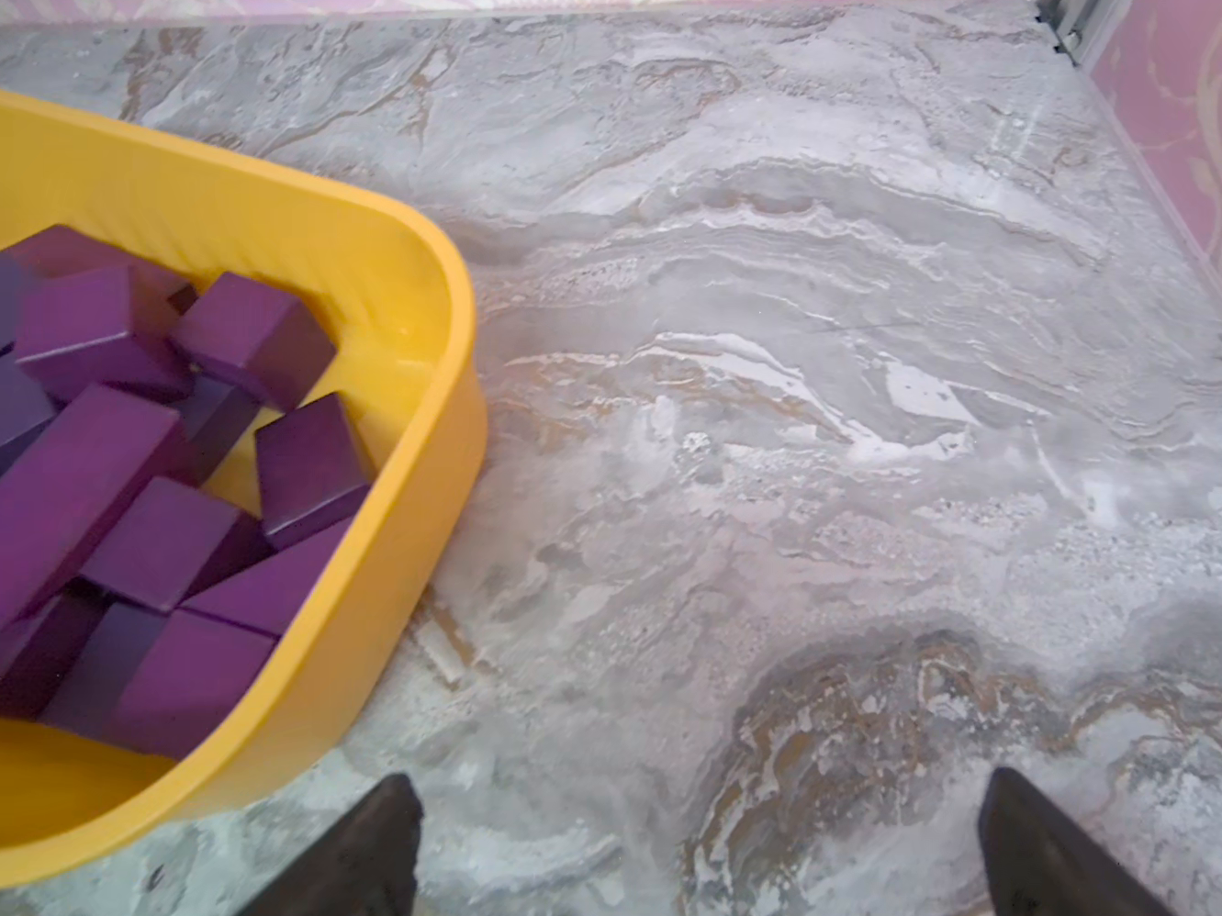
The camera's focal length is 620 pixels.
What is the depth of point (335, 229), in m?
0.191
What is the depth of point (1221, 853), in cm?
17.2
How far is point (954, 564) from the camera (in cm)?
20.8
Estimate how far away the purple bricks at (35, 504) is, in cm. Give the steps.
Actual size ≈ 3.2 cm
Edge pixels: (5, 472), (86, 558)
Size in the image = √((86 − 5)² + (558 − 472)²) = 118 px
Depth = focal length × actual size / size in the image = 620 × 3.2 / 118 = 16.8 cm
